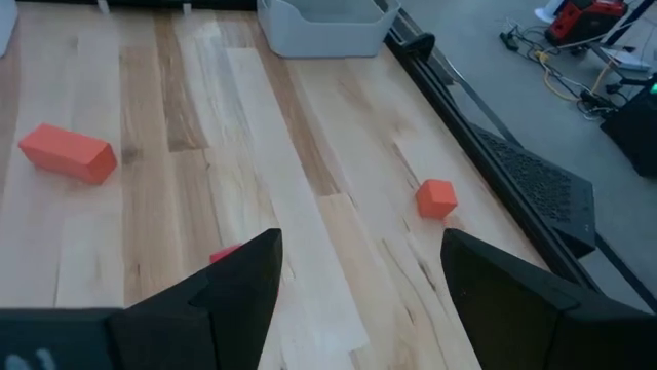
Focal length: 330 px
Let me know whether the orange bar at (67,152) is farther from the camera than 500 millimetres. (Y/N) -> N
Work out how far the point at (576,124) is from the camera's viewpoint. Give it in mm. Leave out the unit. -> 2229
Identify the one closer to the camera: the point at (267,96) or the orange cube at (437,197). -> orange cube at (437,197)
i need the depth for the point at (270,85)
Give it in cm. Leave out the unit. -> 44.4
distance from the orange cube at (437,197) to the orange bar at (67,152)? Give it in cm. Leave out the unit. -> 34.6
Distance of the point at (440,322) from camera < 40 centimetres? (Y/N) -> Y
